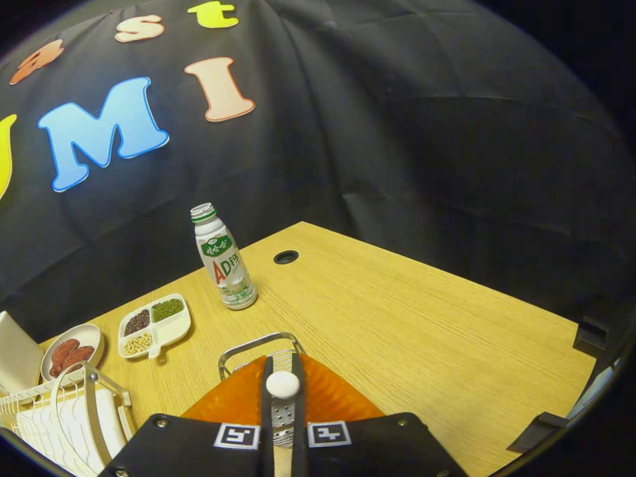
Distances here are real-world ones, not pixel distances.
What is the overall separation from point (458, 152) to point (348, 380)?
0.64 metres

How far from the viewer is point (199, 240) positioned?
0.33 meters

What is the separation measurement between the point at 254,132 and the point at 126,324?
0.71 m

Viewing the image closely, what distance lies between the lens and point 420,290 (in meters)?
0.35

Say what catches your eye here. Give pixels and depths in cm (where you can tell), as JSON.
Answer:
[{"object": "spoon", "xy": [284, 384]}, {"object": "white box", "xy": [8, 354]}, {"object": "white wire dish rack", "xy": [55, 423]}, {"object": "small drink bottle", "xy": [223, 258], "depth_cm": 33.9}, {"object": "wooden table", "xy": [426, 334], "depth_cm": 26.4}]

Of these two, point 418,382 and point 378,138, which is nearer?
point 418,382

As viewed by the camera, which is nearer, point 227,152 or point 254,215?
point 227,152

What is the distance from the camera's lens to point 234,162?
2.325 feet

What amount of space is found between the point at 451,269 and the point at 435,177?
1.062 feet

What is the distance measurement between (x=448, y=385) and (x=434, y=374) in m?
0.02

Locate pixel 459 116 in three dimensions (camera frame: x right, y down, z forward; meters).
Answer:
(0.373, -0.363, 0.498)

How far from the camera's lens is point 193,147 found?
62.3 cm

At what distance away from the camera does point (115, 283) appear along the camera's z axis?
525mm

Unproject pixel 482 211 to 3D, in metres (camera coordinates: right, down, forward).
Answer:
(0.441, -0.091, 0.565)

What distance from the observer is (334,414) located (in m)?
0.07

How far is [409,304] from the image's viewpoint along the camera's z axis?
1.065 feet

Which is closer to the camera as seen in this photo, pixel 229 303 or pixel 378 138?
pixel 229 303

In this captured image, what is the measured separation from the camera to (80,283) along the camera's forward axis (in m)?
0.45
